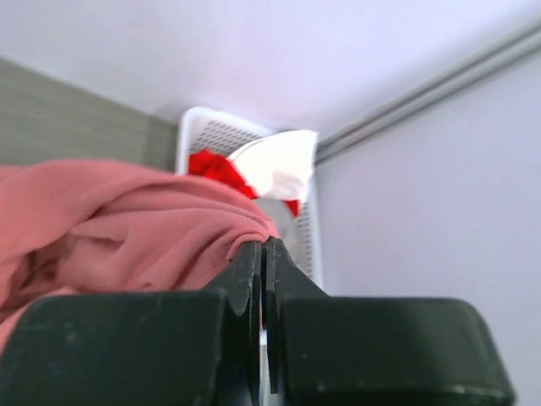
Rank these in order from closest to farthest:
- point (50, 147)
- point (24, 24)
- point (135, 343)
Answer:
point (135, 343)
point (24, 24)
point (50, 147)

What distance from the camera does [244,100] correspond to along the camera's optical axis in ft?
1.719

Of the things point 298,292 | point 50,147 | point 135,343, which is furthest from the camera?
point 50,147

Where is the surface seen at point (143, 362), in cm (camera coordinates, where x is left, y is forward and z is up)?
(1.2, 3.0, -1.5)

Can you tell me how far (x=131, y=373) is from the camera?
30 millimetres

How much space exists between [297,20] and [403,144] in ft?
0.805

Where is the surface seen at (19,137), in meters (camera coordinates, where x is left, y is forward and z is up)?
(0.342, 0.443, 0.088)

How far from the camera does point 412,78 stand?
1.535ft

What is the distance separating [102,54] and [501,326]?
591mm

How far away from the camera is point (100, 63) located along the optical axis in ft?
1.506

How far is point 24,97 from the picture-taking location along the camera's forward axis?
46.0 cm

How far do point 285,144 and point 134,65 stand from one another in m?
0.263

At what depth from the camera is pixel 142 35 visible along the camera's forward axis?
41.2 cm

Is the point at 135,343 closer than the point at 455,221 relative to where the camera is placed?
Yes

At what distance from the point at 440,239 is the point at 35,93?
59.7cm

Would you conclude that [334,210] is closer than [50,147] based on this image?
No

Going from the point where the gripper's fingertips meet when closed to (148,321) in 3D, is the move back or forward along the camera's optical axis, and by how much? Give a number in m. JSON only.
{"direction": "back", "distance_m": 0.117}

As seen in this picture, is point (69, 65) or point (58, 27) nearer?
point (58, 27)

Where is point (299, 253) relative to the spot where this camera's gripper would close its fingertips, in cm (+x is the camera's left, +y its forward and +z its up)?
(-4.7, 37.9, -6.3)

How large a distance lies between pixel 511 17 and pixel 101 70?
0.530 m

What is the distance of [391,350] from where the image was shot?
31 mm

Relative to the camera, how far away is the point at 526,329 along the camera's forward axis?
338 mm

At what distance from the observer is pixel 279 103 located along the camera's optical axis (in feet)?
1.732

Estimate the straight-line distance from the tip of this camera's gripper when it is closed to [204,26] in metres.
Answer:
0.350

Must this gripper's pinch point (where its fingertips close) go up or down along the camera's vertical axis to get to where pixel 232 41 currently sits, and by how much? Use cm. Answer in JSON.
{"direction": "up", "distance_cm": 22.3}

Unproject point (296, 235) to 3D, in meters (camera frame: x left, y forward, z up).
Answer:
(-0.039, 0.526, -0.052)

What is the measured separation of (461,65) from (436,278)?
0.282 m
